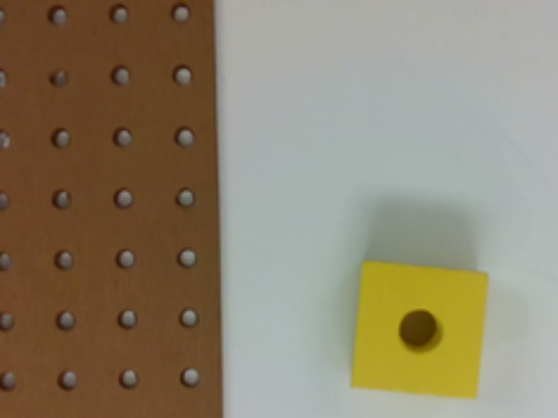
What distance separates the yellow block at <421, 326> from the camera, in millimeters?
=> It's 291 mm away.
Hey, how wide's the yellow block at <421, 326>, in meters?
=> Best guess: 0.046 m.
